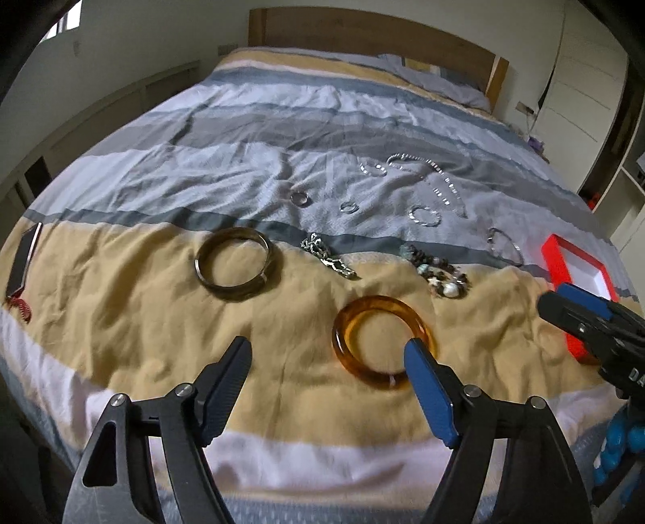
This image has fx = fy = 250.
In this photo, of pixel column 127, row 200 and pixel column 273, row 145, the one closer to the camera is pixel column 127, row 200.
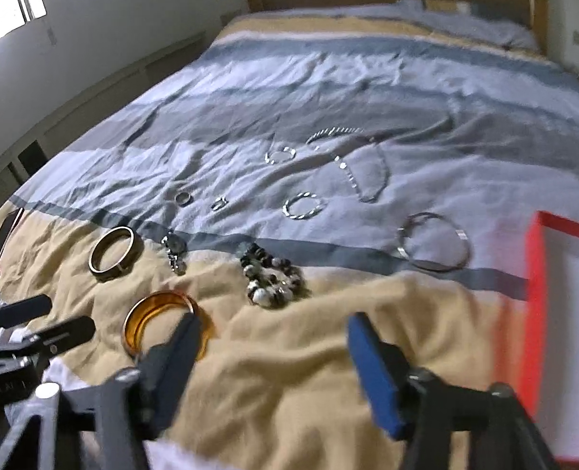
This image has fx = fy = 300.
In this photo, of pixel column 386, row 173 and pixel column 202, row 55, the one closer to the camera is pixel column 386, row 173.
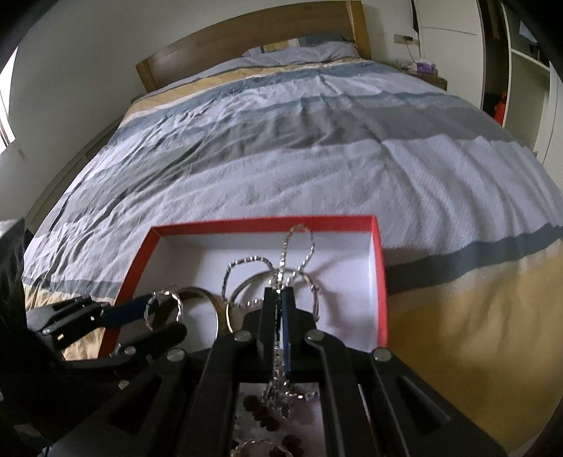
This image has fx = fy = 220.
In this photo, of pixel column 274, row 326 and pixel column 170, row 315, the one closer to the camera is pixel column 274, row 326.
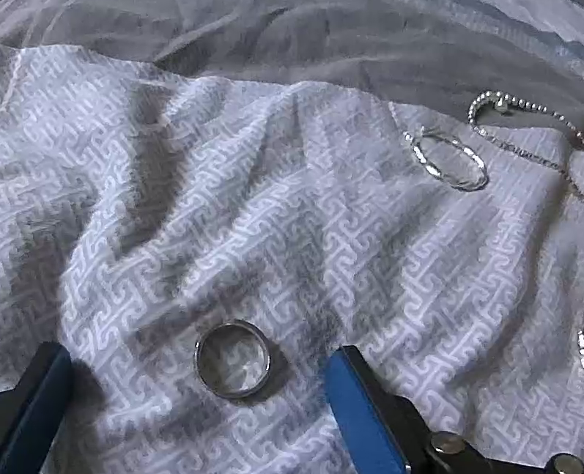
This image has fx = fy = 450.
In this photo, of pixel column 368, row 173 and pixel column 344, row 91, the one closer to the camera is pixel column 368, row 173.
